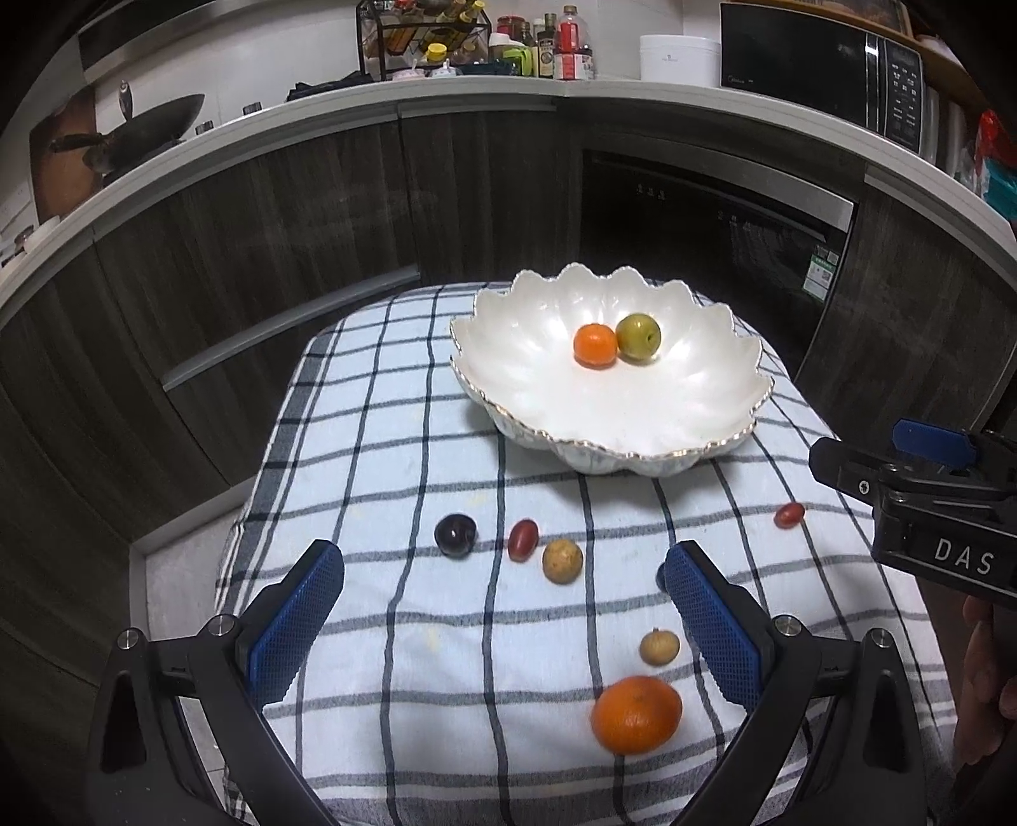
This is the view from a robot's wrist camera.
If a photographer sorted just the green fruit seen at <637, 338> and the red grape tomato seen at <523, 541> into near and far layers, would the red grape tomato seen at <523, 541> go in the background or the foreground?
the foreground
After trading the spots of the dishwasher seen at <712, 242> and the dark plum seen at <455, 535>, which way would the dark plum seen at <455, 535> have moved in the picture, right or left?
right
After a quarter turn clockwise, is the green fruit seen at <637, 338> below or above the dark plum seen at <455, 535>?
below
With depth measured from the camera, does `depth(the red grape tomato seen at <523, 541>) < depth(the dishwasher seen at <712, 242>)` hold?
yes
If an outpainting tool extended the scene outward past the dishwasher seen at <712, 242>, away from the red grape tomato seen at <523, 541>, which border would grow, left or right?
right
